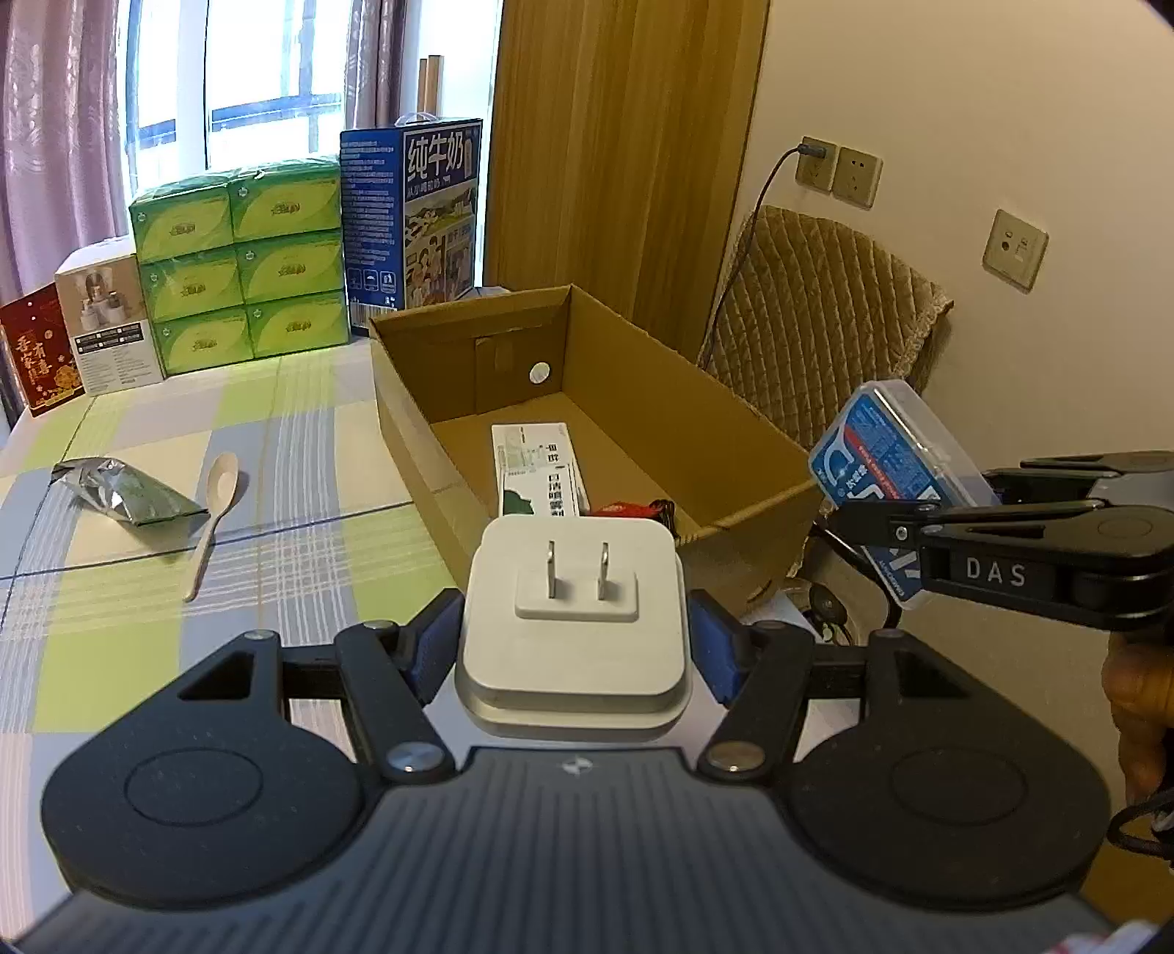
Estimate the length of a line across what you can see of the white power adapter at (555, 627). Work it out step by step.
Physical size ≈ 5.5 cm
Opposite edges: (463, 624), (687, 632)
Apparent size = √((687 - 463)² + (632 - 624)²) = 224 px
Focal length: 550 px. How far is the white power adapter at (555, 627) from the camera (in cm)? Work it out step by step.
Depth = focal length · physical size / apparent size = 550 · 5.5 / 224 = 13.5 cm
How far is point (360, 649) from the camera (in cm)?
8.9
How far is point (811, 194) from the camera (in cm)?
80.6
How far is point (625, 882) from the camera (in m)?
0.041
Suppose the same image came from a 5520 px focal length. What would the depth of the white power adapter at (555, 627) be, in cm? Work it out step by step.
Depth = focal length · physical size / apparent size = 5520 · 5.5 / 224 = 135.5 cm
